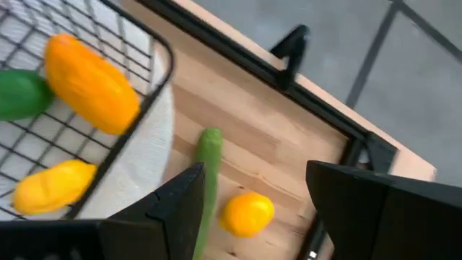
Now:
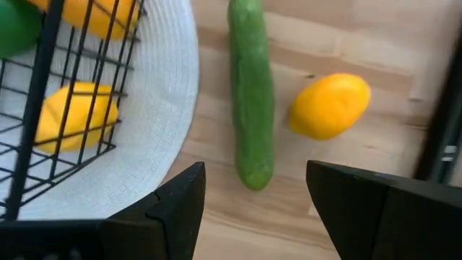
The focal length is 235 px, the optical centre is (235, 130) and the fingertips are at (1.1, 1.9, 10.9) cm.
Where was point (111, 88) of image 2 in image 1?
[97, 165]
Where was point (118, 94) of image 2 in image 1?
[101, 173]
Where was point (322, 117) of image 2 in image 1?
[242, 224]
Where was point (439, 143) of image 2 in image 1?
[308, 248]
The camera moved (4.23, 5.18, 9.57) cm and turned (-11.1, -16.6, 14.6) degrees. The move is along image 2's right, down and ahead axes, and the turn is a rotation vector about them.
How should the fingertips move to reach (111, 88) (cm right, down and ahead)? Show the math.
Same point in image 1: (97, 165)
Lens distortion: small
With the camera's turn undone = (97, 165) rotated by (11.1, 16.6, -14.6) degrees = (184, 139)
Disparity in x = 184 - 111 = 73 px
Pixels from centre = 184 - 235 = -51 px
Depth = (focal length * move right - pixels from centre * move ahead) / disparity = (235 * 4.23 - (-51) * 9.57) / 73 = (994.05 - (-488.07)) / 73 = 1482.12 / 73 = 20.3 cm
Right of the camera = (x - centre x) * depth / focal length = (111 - 235) * 20.3 / 235 = -10.7 cm
Down from the camera = (y - centre y) * depth / focal length = (88 - 130) * 20.3 / 235 = -3.6 cm
Offset = (right, down, depth) - fingertips = (-10.7, -3.6, 20.3) - (1.1, 1.9, 10.9) = (-11.8, -5.5, 9.4) cm
Would the fingertips close on that exact spot? no
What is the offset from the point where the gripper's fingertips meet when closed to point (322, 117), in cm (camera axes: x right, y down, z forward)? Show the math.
Same point in image 1: (242, 224)
Lens distortion: small
With the camera's turn undone = (242, 224) rotated by (11.1, 16.6, -14.6) degrees = (328, 165)
Disparity in y = 165 - 117 = 48 px
Pixels from centre = 165 - 130 = 35 px
Depth = (focal length * move down - pixels from centre * move ahead) / disparity = (235 * 5.18 - 35 * 9.57) / 48 = (1217.3 - 334.95) / 48 = 882.35 / 48 = 18.4 cm
Right of the camera = (x - centre x) * depth / focal length = (322 - 235) * 18.4 / 235 = 6.8 cm
Down from the camera = (y - centre y) * depth / focal length = (117 - 130) * 18.4 / 235 = -1.0 cm
Offset = (right, down, depth) - fingertips = (6.8, -1.0, 18.4) - (1.1, 1.9, 10.9) = (5.7, -2.9, 7.5) cm
Would the fingertips close on that exact spot? no
